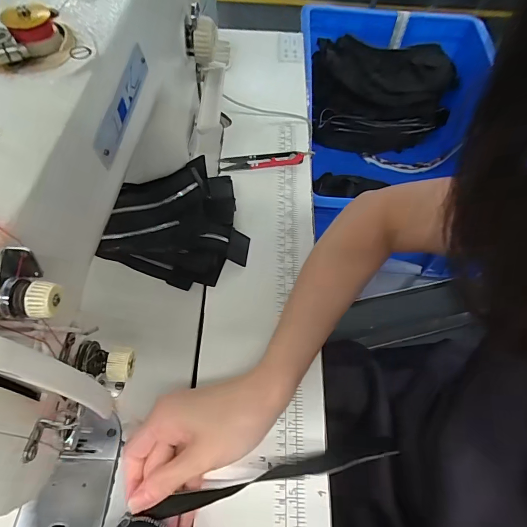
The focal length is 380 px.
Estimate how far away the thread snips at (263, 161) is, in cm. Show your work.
Edge pixels: (219, 165), (304, 157)
Actual span ~ 10.5 cm
Apparent span = sqrt((304 - 219)**2 + (165 - 157)**2) = 85 px
Depth = focal length * actual span / apparent span = 380 * 10.5 / 85 = 46.9 cm
